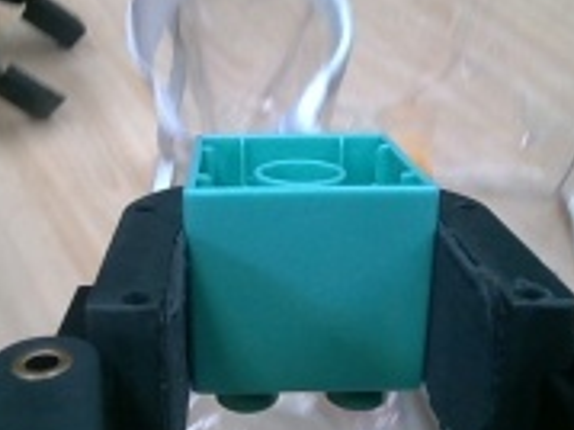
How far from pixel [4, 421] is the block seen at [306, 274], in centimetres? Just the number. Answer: 4.2
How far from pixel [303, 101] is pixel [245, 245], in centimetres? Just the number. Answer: 7.8
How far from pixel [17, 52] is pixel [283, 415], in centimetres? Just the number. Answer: 31.2
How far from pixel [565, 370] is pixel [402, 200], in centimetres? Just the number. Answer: 2.7
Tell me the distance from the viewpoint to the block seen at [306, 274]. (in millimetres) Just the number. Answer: 89
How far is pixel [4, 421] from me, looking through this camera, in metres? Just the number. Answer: 0.059
